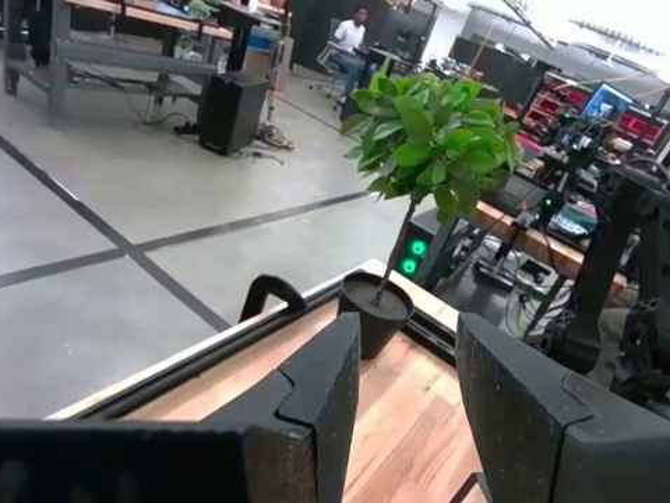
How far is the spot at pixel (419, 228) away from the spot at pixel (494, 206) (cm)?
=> 42.2
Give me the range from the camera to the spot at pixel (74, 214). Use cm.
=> 247.3
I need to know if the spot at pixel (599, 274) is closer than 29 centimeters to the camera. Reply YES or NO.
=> NO
